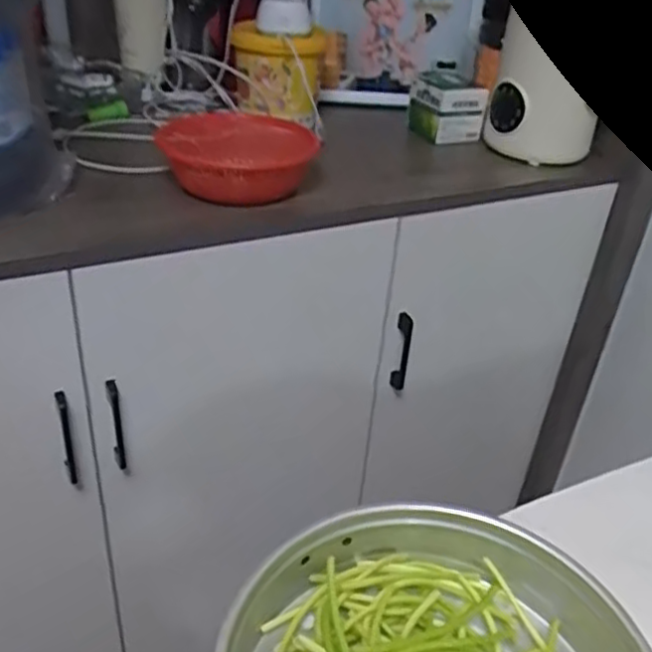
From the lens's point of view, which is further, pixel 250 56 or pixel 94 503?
pixel 250 56

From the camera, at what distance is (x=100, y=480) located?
2.672 feet

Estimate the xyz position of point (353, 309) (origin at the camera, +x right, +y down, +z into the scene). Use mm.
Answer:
(34, -20, 852)

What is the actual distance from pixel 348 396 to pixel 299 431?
0.08m

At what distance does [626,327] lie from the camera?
1128mm

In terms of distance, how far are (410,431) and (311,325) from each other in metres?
0.31

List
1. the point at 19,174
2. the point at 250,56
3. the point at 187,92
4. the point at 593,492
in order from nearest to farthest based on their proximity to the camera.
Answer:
the point at 593,492 < the point at 19,174 < the point at 250,56 < the point at 187,92

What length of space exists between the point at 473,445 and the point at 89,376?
2.199ft

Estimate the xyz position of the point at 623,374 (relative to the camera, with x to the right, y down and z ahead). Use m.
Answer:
(0.504, 0.082, 1.170)

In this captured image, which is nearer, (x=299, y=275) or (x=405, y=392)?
(x=299, y=275)

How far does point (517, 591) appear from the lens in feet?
1.71

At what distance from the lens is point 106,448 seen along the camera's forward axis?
0.79 meters

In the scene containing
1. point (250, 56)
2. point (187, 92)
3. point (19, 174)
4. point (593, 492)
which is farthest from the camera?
point (187, 92)

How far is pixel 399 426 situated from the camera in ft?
3.38

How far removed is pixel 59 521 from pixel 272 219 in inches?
17.46

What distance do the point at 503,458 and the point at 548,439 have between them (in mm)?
94

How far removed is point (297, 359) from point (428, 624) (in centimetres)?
42.7

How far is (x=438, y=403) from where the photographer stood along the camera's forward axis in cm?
104.9

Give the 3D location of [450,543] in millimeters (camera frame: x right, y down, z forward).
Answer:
(96, 167, 530)

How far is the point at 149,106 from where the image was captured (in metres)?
1.04

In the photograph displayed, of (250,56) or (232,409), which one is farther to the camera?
(250,56)

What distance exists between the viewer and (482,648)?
454 millimetres

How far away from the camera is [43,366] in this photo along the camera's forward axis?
69.0cm
